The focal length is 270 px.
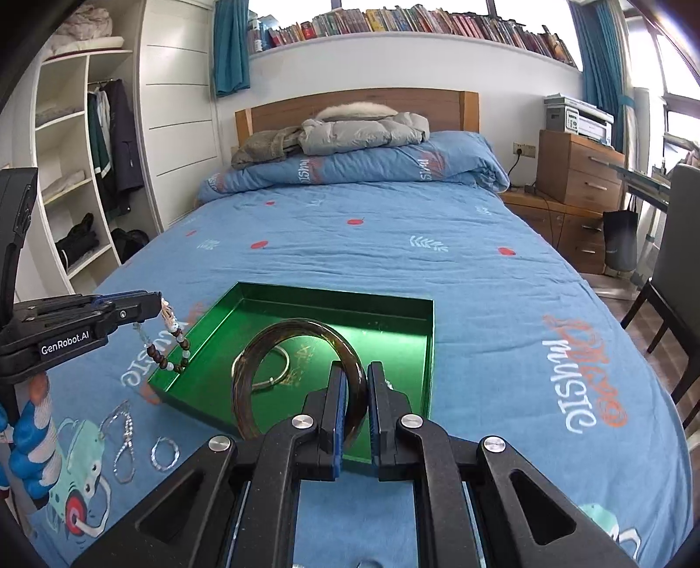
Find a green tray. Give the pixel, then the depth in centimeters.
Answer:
(420, 341), 32.1 centimeters

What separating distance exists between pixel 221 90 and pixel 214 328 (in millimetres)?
1824

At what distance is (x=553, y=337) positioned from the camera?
0.982ft

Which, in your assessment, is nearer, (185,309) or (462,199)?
(185,309)

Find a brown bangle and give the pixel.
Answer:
(280,345)

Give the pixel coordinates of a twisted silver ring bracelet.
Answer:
(263, 367)

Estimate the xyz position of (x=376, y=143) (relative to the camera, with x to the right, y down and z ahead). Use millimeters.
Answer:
(87, -692, 1059)

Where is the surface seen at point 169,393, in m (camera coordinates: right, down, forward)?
(-0.197, 0.101, 0.221)

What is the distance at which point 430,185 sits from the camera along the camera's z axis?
1056 mm

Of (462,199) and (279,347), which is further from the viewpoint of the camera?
(462,199)

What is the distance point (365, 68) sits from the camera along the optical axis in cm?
120.4

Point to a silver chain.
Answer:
[127,446]

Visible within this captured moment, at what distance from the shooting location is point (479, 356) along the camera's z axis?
0.960ft

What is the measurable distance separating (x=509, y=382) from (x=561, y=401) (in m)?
0.071

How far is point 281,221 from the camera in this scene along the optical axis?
74.4 cm

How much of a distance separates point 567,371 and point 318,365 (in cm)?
30.8

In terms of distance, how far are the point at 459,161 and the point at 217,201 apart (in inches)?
46.31

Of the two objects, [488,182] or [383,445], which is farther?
[488,182]

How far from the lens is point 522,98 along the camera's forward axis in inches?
43.79

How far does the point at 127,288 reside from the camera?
0.514m

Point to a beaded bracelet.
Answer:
(175, 345)

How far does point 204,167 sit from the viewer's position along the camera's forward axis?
149.3cm
